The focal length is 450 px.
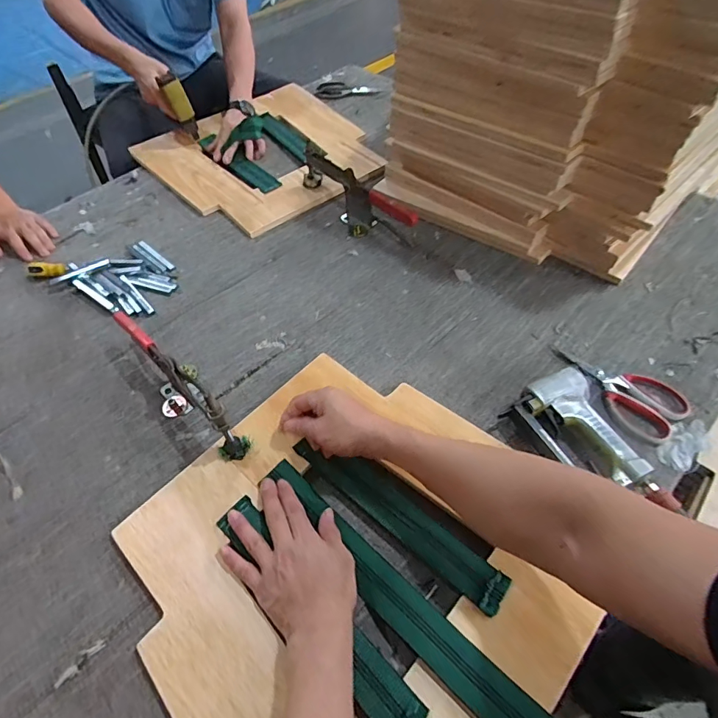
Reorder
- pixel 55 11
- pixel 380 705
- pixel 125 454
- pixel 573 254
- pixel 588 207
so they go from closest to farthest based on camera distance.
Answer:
pixel 380 705
pixel 125 454
pixel 588 207
pixel 573 254
pixel 55 11

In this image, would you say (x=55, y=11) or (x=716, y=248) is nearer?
(x=716, y=248)

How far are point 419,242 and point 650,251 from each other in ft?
1.337

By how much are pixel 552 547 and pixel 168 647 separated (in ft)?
1.326

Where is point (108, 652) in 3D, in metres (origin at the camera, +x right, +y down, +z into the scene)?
(-0.272, 0.318, 0.483)

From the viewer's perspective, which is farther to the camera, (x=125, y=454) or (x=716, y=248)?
(x=716, y=248)

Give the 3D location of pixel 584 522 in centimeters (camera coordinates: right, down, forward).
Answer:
(18.2, 13.2, 36.8)

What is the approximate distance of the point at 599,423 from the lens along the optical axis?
0.590 metres

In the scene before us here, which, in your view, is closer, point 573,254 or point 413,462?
point 413,462

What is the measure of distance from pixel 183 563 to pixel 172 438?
17.7 centimetres

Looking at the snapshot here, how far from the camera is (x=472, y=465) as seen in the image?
1.480 feet

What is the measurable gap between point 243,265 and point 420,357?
1.249ft

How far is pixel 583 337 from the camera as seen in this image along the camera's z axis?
709 millimetres

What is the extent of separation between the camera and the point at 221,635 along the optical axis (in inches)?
18.84

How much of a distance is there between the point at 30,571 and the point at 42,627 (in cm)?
6.9

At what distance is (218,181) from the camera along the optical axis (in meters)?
0.974

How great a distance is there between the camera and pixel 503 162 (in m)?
0.736

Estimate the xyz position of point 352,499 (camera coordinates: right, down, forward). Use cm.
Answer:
(-1.0, 17.6, 56.4)

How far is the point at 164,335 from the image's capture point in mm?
749

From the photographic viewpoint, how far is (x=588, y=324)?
2.349 ft

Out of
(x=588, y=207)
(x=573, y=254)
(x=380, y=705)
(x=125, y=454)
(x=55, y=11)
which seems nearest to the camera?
(x=380, y=705)

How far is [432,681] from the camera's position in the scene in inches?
17.70

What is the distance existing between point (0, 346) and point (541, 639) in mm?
892
